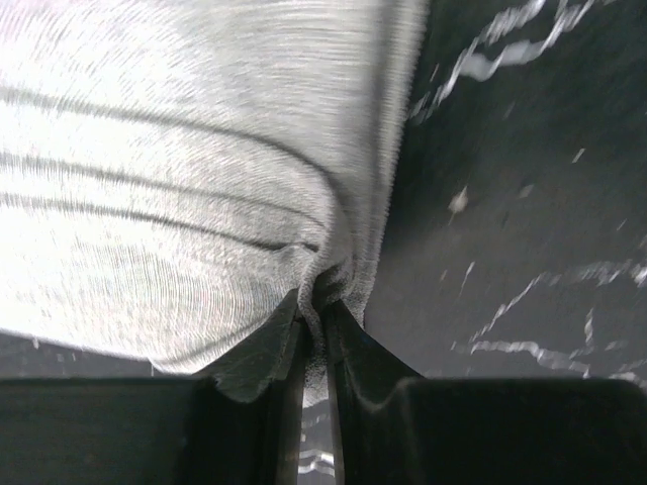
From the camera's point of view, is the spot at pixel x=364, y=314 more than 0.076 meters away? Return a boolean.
True
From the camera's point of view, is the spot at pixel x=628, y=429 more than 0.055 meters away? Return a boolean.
False
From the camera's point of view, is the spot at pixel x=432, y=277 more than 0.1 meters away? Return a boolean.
True
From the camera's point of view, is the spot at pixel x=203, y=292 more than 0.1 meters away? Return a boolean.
True
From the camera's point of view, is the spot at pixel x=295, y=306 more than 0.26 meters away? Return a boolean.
False
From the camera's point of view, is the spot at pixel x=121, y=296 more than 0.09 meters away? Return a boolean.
True
